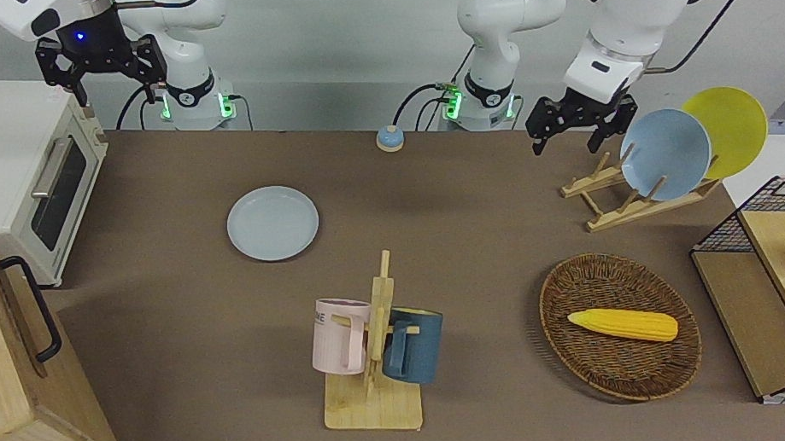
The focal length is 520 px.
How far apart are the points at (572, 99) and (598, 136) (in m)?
0.12
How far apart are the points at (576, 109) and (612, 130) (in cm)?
9.5
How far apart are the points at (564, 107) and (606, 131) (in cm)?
9.8
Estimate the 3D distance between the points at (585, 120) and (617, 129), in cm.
6.5
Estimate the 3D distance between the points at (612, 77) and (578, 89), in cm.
4.0
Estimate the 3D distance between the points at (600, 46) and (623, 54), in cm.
2.8
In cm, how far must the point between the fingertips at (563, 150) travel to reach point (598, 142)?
5.2
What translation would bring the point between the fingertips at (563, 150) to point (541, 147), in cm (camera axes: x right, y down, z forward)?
-4.6, -0.1, -2.8
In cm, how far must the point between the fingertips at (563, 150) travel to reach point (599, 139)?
5.4
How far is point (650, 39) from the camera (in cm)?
63.2
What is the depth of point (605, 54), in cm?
65.8
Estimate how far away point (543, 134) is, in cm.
79.8
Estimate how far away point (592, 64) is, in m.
0.66
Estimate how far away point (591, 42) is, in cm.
67.0
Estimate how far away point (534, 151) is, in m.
0.83
